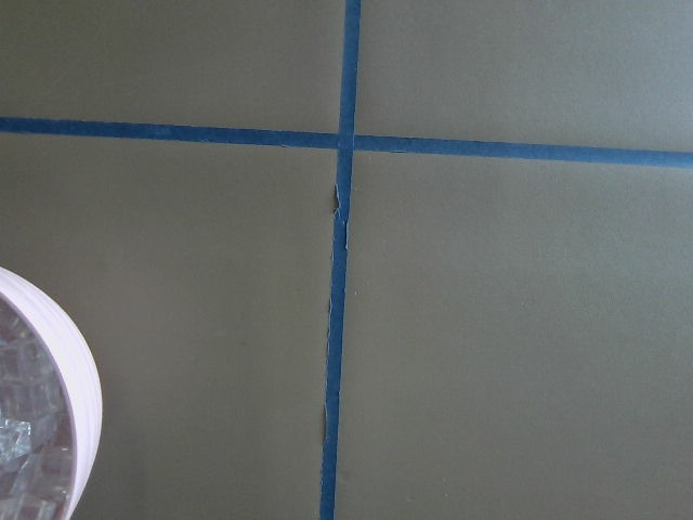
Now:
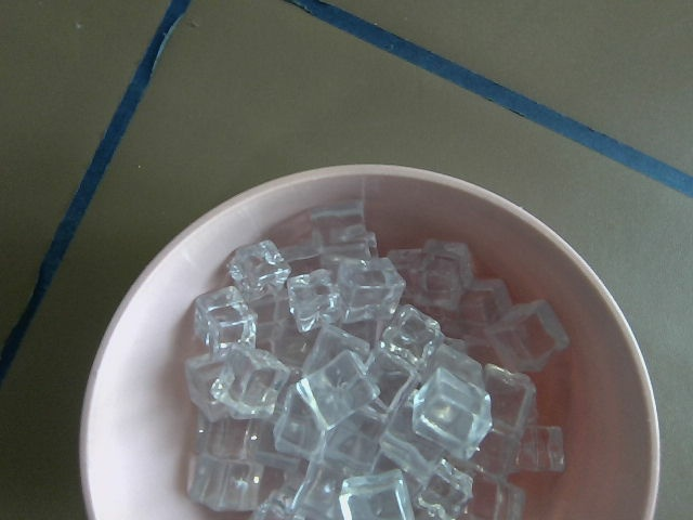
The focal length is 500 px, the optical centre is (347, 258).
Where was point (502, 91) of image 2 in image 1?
out of view
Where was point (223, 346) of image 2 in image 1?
out of view
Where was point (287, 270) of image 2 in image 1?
out of view
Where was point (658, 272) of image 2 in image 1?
[178, 208]
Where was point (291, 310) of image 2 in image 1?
out of view
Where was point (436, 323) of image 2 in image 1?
out of view
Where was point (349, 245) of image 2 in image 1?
out of view
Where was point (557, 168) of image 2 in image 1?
[66, 163]
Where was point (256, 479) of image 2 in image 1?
out of view
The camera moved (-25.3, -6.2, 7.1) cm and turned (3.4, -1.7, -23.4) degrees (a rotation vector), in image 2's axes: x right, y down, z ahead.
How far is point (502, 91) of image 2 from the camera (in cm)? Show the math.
In image 1: out of view, so can't triangulate
Estimated depth ≈ 27.1 cm
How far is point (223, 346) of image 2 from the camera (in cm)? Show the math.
In image 1: out of view, so can't triangulate
Estimated depth ≈ 21.9 cm
